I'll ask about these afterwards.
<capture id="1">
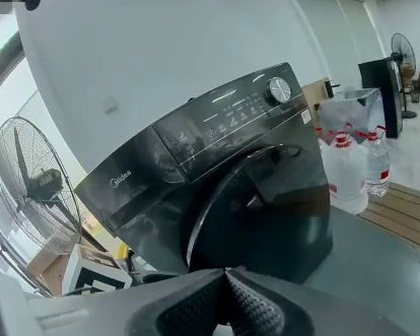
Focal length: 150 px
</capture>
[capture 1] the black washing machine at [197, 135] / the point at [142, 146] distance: 4.0 in
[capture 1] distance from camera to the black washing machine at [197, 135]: 11.7 in
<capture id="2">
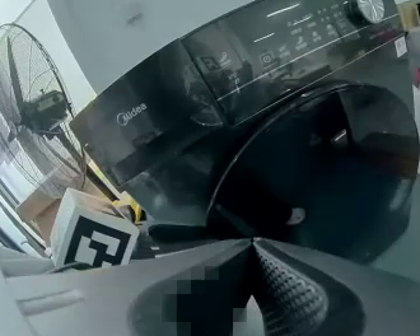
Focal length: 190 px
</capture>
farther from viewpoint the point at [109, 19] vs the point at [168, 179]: the point at [109, 19]
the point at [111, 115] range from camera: 9.6 in
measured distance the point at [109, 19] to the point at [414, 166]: 52.3 in
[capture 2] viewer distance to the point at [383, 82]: 9.0 in
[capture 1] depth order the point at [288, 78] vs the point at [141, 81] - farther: the point at [141, 81]
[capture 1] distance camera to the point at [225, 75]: 41.8 in
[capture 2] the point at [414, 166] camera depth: 11.1 in
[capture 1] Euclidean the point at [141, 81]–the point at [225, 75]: 22.6 in
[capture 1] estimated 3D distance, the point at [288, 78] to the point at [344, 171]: 27.5 in
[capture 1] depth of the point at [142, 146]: 10.5 in
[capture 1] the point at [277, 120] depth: 13.6 in
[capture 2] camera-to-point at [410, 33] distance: 25.2 in
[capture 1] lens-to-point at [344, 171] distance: 27.0 in
